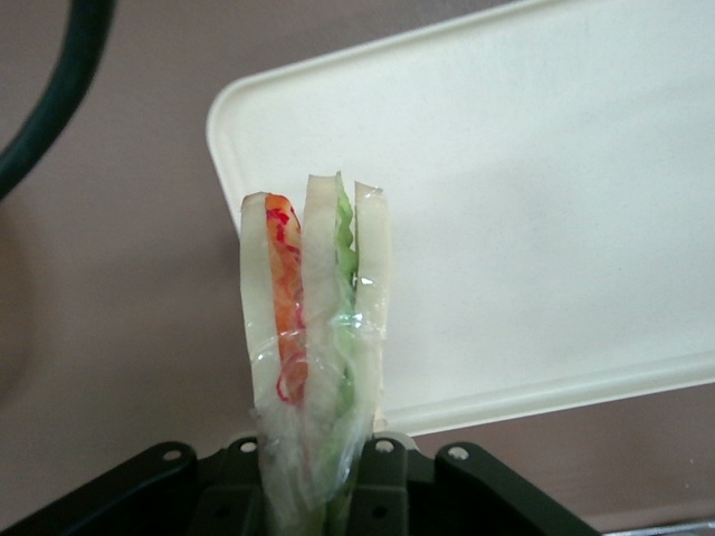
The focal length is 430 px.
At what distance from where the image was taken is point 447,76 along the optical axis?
0.258 meters

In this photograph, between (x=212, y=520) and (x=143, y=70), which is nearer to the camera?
(x=212, y=520)

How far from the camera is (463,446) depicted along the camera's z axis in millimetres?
115

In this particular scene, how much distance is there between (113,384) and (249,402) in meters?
0.108

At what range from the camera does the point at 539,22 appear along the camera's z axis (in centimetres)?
24.8

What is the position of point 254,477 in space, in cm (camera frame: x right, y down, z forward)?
(-2.6, 5.0, 10.7)

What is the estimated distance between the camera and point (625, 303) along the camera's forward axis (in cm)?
29.8

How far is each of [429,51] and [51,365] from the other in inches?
13.96

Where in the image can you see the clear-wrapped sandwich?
[314,325]

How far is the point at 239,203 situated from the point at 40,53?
0.148 meters

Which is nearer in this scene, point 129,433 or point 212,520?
point 212,520

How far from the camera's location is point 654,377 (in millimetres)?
315

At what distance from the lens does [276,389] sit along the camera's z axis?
0.405ft

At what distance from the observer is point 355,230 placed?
153 millimetres

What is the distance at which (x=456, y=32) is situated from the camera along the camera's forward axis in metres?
0.251

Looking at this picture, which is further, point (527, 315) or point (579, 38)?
point (527, 315)

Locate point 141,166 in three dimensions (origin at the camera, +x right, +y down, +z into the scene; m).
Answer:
(-0.144, -0.070, 0.284)

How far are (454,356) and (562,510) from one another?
224 millimetres
